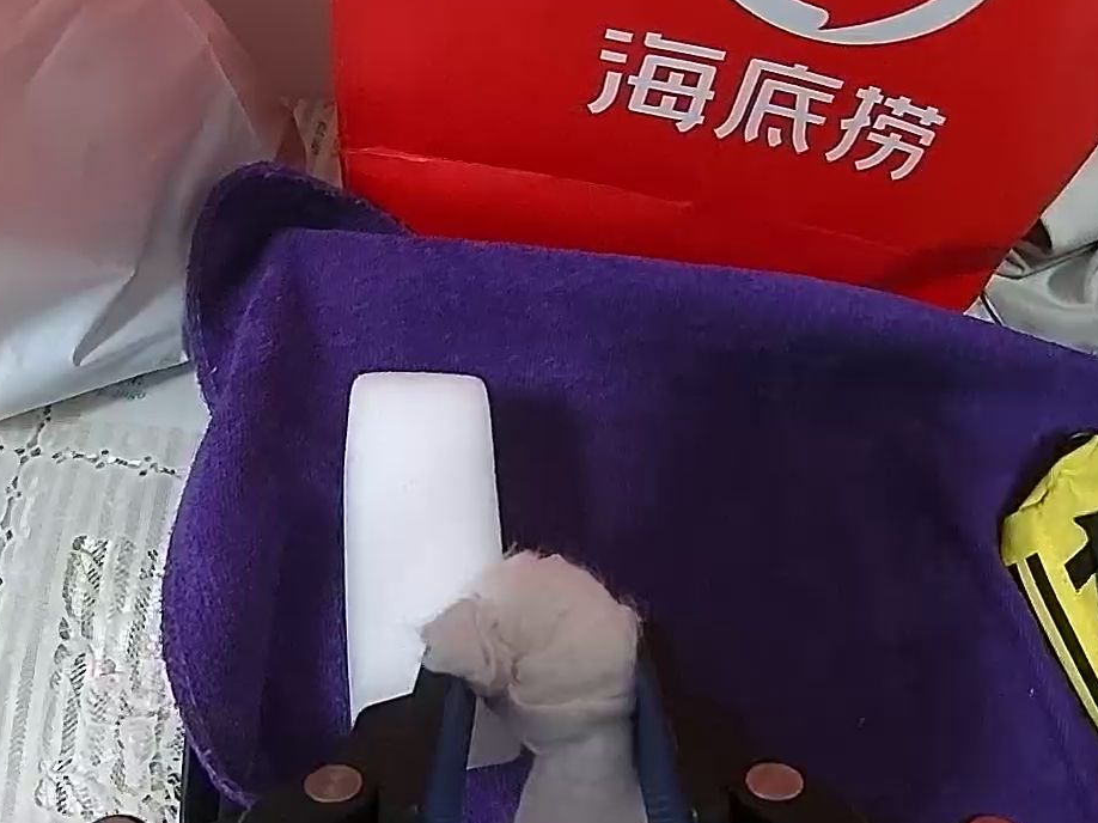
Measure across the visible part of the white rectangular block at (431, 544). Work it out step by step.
True size ≈ 3.0 cm
Opposite edges: (345, 546), (501, 543)
Size in the image = √((501 − 345)² + (546 − 543)²) = 156 px
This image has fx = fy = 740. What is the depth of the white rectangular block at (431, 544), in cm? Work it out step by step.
Depth = focal length × true size ÷ size in the image = 740 × 3.0 ÷ 156 = 14.2 cm
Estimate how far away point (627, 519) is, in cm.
20.1
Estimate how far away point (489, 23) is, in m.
0.151
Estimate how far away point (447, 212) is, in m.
0.206
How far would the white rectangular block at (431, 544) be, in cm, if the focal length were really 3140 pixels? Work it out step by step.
Depth = focal length × true size ÷ size in the image = 3140 × 3.0 ÷ 156 = 60.4 cm
